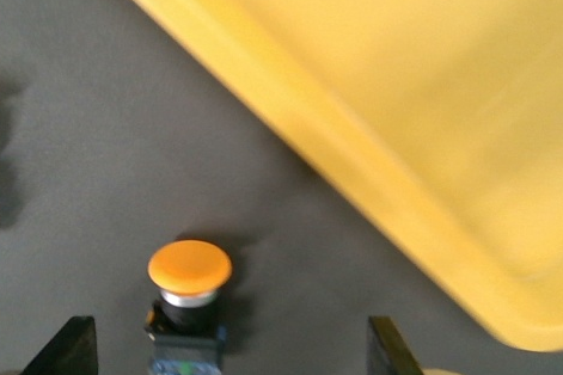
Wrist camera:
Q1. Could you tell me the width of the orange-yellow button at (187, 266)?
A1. roughly 4.0cm

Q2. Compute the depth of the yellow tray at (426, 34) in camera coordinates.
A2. roughly 20.5cm

